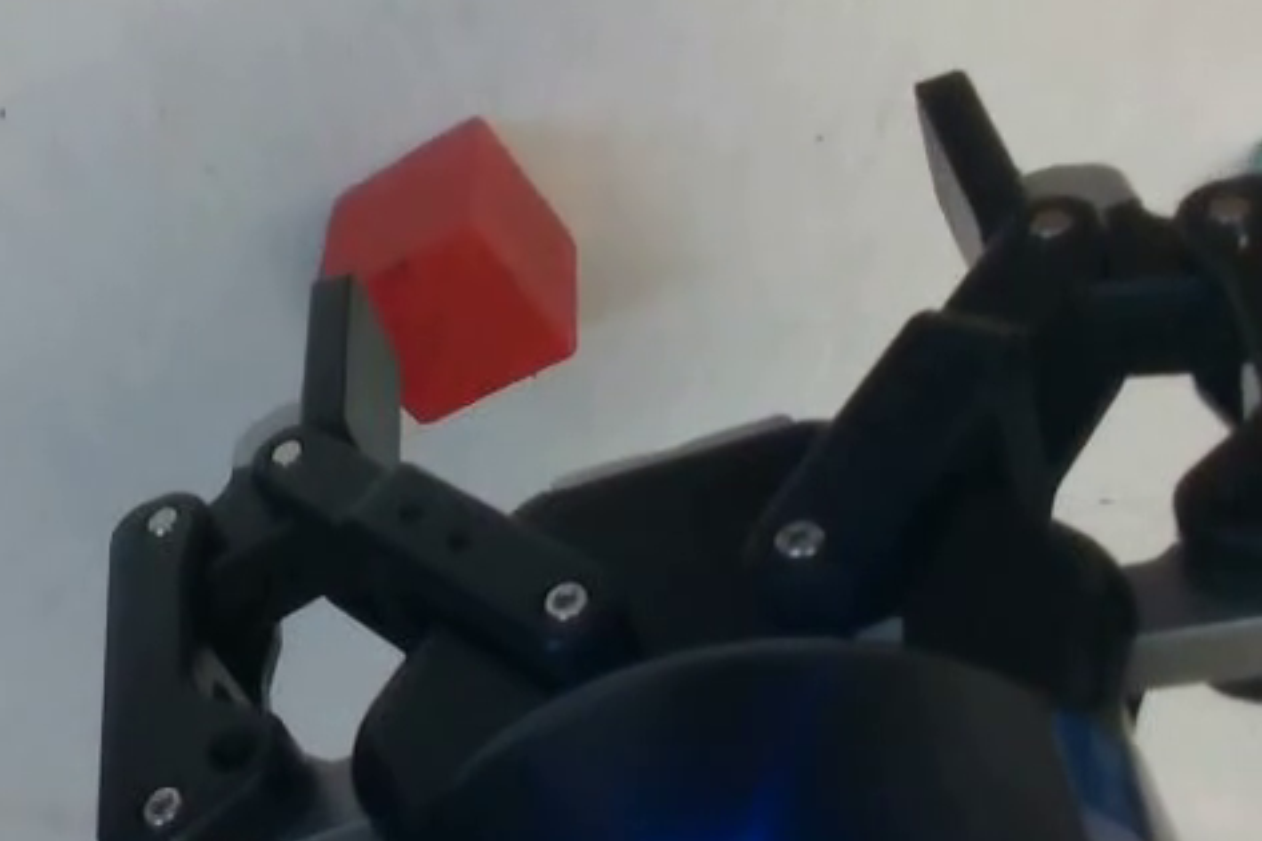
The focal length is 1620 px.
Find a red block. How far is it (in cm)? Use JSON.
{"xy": [460, 254], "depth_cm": 38.7}
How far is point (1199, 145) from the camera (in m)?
0.414
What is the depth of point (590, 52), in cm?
40.7
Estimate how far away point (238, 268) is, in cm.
45.8
